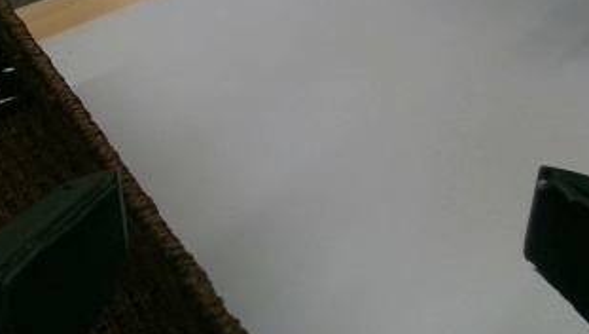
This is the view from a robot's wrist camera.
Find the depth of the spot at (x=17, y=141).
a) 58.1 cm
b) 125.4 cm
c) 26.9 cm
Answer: c
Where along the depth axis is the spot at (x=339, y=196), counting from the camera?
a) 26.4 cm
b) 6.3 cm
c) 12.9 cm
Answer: a
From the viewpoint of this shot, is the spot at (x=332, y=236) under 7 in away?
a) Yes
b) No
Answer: b
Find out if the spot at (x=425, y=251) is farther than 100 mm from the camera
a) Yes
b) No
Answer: a
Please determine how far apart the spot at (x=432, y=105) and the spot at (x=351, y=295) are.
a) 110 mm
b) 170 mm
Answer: b
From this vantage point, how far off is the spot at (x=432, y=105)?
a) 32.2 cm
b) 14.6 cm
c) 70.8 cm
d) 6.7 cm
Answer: a
